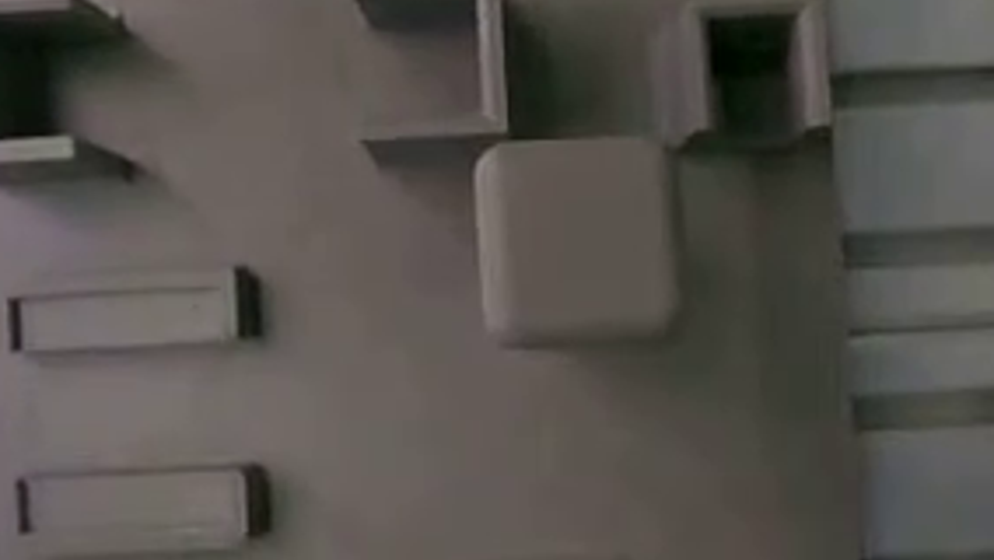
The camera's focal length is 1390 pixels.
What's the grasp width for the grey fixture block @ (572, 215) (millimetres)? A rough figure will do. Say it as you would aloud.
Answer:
Twenty-eight millimetres.
